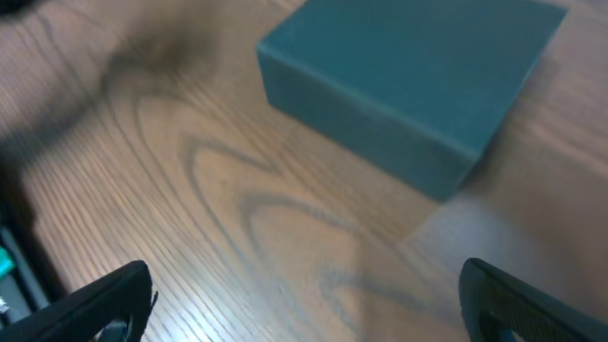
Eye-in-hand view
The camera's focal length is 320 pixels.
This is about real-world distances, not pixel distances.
The straight-line distance between the spot at pixel (479, 198) and the spot at pixel (56, 199) is 16 inches.
Relative to the camera, the spot at pixel (500, 265) sits at a depth of 10 inches.
Looking through the camera, the spot at pixel (479, 198) is about 11 inches away.
The depth of the spot at pixel (56, 199) is 12 inches.
Out of the spot at pixel (312, 170) and the spot at pixel (471, 62), the one further from the camera is the spot at pixel (312, 170).
